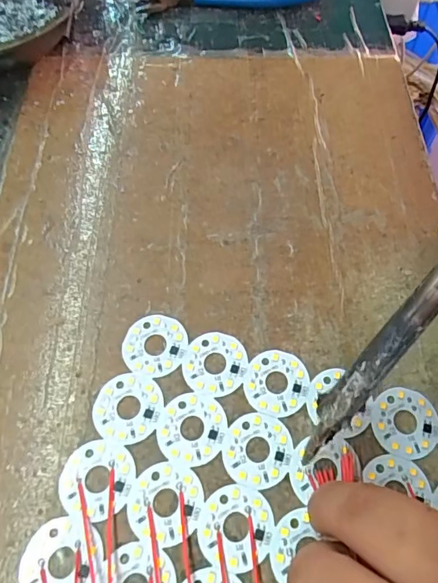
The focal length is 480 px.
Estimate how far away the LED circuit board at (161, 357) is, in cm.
23.1
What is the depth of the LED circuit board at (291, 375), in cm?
22.5
